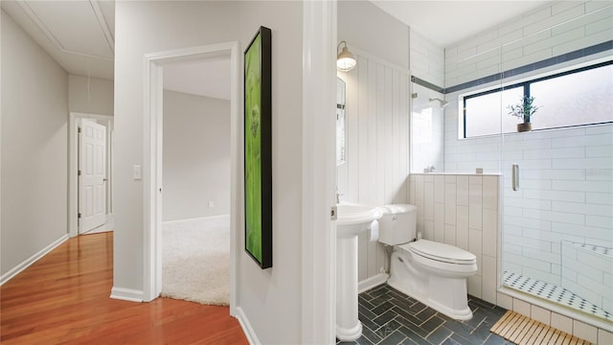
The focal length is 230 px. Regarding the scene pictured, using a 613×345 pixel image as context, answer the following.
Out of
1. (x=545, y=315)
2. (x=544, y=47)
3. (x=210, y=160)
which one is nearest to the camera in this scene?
(x=545, y=315)

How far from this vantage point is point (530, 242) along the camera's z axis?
7.70 ft

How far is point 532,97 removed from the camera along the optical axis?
93.5 inches

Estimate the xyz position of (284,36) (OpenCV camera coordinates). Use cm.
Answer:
(-11, -66, 114)

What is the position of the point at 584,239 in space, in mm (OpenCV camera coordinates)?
(2495, 597, 2084)

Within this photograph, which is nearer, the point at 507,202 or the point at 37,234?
the point at 507,202

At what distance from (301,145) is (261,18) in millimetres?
919

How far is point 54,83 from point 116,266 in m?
2.93

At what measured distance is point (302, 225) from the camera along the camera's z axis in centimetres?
100

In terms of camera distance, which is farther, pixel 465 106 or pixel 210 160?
pixel 210 160

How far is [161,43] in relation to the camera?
1.92 m

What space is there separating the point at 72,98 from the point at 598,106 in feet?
20.9

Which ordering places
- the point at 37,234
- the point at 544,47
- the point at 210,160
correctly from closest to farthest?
the point at 544,47
the point at 37,234
the point at 210,160

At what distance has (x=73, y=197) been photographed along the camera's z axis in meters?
3.55

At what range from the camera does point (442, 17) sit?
8.20ft

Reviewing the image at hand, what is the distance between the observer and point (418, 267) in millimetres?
2086

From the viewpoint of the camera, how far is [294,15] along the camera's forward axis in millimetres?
1062

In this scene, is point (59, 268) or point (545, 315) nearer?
point (545, 315)

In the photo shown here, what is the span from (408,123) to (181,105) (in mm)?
4140

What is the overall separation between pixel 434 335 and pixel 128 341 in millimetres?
2025

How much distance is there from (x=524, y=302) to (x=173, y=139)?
5.28m

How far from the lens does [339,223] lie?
143 cm

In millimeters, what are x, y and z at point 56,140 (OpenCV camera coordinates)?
(-3454, -444, 3217)
